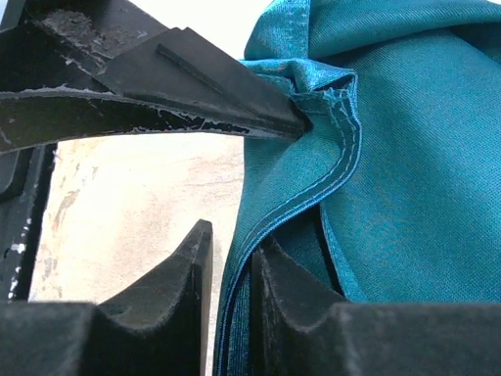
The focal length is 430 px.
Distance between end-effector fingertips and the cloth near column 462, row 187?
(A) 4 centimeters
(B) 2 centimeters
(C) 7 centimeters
C
